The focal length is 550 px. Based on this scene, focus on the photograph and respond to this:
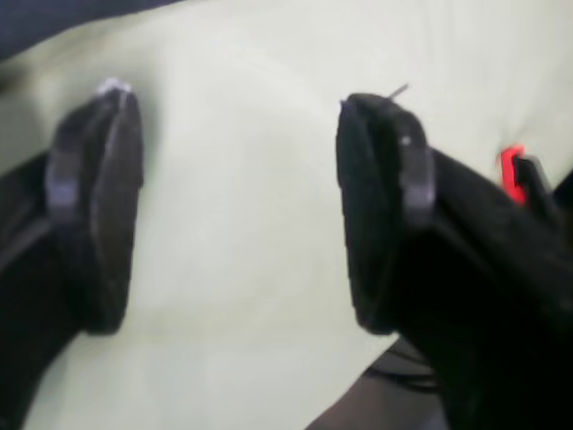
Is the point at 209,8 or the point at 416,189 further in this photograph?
the point at 209,8

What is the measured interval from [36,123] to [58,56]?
2.0 centimetres

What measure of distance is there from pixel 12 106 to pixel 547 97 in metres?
0.305

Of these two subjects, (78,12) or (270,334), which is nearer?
(78,12)

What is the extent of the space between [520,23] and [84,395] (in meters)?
0.287

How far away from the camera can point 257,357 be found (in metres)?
0.222

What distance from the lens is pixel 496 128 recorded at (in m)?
0.310

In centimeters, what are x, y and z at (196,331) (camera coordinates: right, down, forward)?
(-3.3, 4.2, 20.3)

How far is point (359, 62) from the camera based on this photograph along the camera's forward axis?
234 mm

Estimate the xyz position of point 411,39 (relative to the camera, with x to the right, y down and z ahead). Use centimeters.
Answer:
(5.7, -8.1, 25.3)

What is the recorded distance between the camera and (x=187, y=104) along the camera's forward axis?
0.606 feet

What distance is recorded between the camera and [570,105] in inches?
14.15

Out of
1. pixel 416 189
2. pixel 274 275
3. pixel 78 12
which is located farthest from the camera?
pixel 274 275

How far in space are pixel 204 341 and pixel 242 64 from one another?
102 mm

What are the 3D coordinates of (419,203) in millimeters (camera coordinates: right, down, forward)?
(18, -2, 78)

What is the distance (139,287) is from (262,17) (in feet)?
0.348

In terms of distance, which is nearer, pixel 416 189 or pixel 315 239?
pixel 416 189

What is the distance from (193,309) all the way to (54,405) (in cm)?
5.4

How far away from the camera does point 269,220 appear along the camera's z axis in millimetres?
215

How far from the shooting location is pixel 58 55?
0.495 ft

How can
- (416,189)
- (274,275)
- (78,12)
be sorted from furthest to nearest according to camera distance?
1. (274,275)
2. (78,12)
3. (416,189)

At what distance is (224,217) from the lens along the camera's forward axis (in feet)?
0.662

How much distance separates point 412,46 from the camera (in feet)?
0.836
